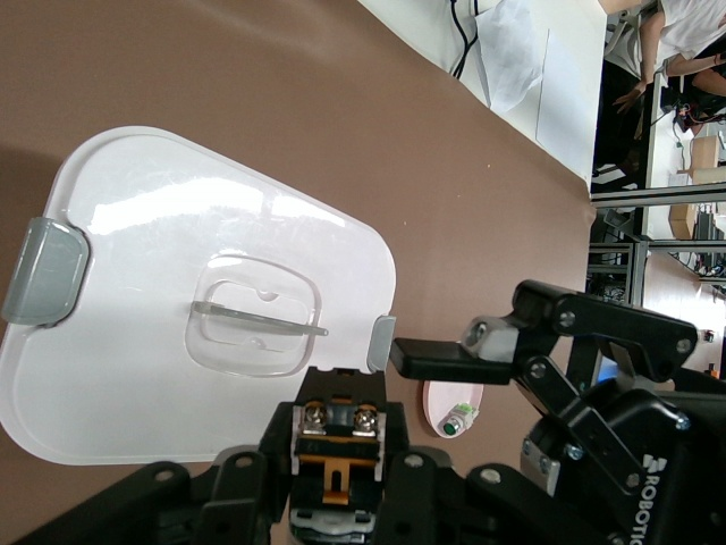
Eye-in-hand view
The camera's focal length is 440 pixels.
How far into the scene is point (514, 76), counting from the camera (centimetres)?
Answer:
94.0 centimetres
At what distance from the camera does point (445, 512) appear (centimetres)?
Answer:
10.7 centimetres
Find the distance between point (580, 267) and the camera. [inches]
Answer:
49.8 inches
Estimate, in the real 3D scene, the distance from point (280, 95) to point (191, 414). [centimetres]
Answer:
39.4 centimetres
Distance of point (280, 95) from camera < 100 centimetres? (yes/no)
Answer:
yes
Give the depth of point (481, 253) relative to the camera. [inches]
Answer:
35.0 inches
